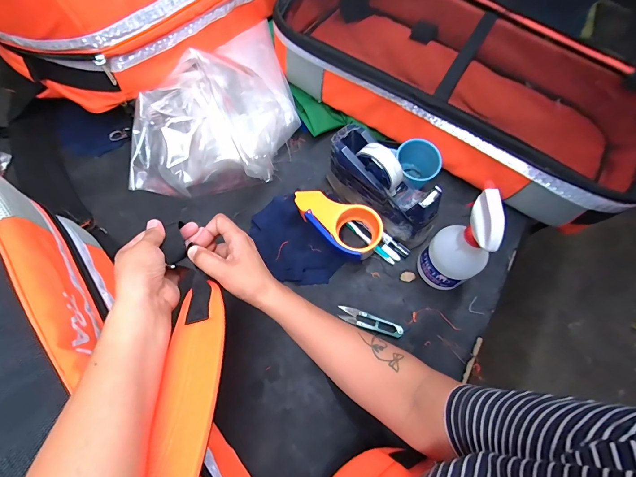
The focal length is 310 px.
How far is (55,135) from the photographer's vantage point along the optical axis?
61.9 centimetres

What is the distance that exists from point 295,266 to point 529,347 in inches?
48.21

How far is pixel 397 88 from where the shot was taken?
526 mm

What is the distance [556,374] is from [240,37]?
1.562 m

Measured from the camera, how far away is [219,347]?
292 millimetres

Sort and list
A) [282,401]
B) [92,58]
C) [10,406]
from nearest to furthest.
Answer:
[10,406], [282,401], [92,58]

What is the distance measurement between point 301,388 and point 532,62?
794 mm

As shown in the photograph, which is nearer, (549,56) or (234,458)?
(234,458)

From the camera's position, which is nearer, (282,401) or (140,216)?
(282,401)

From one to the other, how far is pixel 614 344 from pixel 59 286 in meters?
1.824

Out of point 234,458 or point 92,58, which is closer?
point 234,458

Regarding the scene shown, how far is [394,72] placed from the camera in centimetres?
57.3

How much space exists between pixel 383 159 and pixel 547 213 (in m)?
0.319

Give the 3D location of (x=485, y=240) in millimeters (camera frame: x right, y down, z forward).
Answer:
(197, 3, 364)

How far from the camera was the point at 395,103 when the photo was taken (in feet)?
1.836

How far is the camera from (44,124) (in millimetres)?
622

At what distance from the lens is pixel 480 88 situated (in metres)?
0.676

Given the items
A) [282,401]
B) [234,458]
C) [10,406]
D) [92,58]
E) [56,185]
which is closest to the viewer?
[10,406]

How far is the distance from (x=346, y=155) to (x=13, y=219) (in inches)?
16.58

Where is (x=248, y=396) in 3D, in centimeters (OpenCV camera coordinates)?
(-9.9, 22.5, 44.3)

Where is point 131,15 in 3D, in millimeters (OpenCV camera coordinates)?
(-293, -351, 488)

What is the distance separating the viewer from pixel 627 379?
1.223 metres

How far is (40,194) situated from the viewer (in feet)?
1.865
